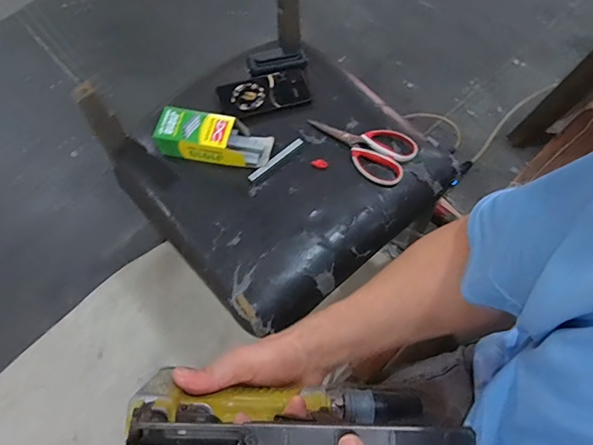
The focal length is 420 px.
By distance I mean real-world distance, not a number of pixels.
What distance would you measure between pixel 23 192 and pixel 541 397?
1428mm

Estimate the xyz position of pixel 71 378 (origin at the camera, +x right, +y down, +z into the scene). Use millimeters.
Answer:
(-534, 369, 994)

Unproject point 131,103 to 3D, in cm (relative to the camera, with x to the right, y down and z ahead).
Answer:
(-54.0, -39.0, 137.7)

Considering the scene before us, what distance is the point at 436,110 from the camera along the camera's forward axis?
4.358 ft

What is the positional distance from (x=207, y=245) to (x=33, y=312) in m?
0.76

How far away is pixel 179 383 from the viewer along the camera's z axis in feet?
1.19

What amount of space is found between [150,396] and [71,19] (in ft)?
5.42

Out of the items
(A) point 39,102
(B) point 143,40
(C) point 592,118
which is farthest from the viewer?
(B) point 143,40

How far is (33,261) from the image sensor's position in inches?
46.45

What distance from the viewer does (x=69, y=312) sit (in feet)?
3.44

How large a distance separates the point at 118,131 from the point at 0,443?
0.77m

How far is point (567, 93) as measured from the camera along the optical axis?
1.13 meters

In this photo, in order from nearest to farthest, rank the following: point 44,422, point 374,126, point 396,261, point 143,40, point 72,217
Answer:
1. point 396,261
2. point 374,126
3. point 44,422
4. point 72,217
5. point 143,40

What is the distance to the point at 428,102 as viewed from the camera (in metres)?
1.34

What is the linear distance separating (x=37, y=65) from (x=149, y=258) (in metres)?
0.89

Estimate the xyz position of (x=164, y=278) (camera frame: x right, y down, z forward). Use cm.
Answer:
(-33.3, 14.1, 105.8)

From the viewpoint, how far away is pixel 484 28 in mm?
1511

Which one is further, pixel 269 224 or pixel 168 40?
pixel 168 40

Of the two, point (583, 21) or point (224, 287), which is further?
point (583, 21)

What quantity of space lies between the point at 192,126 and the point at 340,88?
0.28 m

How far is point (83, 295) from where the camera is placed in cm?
112.3

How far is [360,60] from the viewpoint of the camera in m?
1.42

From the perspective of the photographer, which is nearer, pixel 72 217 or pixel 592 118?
pixel 592 118
